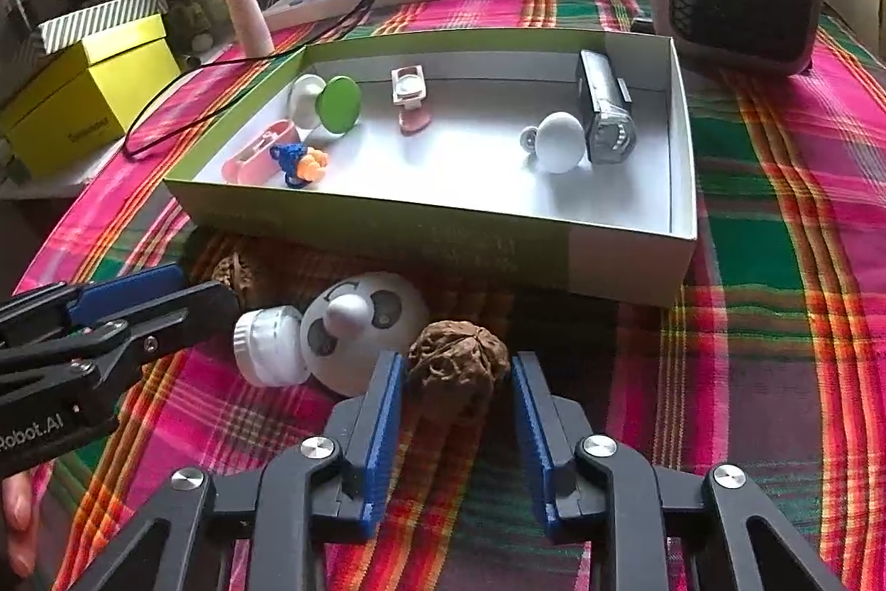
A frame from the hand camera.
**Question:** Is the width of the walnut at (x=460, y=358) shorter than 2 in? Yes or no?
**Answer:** yes

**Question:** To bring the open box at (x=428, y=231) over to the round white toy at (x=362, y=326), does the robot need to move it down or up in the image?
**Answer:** down

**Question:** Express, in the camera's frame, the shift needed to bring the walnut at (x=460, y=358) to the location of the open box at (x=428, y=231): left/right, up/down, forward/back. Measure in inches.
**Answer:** left: 0.4 in, then up: 1.3 in, then forward: 1.5 in

